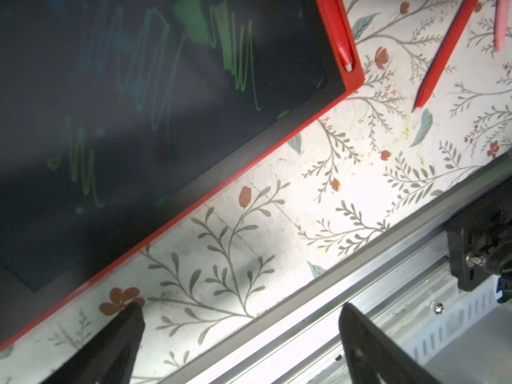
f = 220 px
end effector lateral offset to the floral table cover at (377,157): 93 mm to the right.
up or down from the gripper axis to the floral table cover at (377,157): Up.
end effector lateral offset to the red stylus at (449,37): 143 mm to the right.
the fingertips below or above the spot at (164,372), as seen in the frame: Above.
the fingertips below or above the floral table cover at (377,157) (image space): Below.
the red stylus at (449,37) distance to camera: 146 mm.
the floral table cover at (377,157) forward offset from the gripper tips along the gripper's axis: 76 mm.
